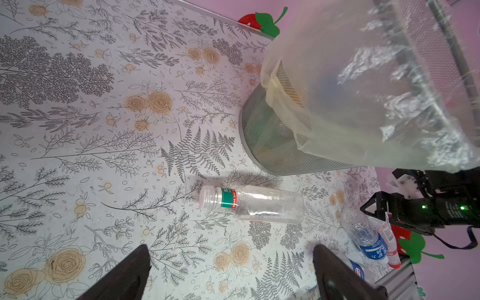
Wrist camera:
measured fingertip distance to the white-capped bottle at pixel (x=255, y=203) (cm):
19.9
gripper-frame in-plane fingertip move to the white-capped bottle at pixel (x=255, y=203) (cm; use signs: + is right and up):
(3.7, -11.1)
